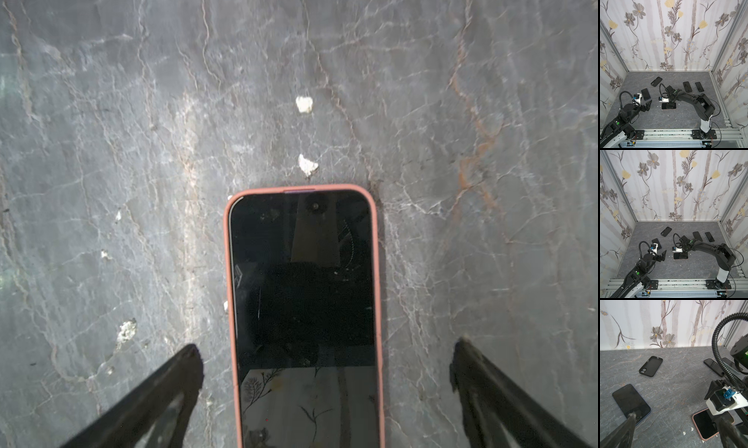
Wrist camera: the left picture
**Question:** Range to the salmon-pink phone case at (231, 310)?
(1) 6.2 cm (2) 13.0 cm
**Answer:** 2

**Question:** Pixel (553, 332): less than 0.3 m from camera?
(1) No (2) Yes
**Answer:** 2

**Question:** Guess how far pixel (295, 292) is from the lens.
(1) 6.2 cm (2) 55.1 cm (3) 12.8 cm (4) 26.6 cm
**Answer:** 3

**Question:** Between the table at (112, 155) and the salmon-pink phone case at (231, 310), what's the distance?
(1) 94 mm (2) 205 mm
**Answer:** 1

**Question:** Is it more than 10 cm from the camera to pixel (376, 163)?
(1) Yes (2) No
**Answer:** 1

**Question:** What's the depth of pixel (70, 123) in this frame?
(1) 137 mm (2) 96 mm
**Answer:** 1

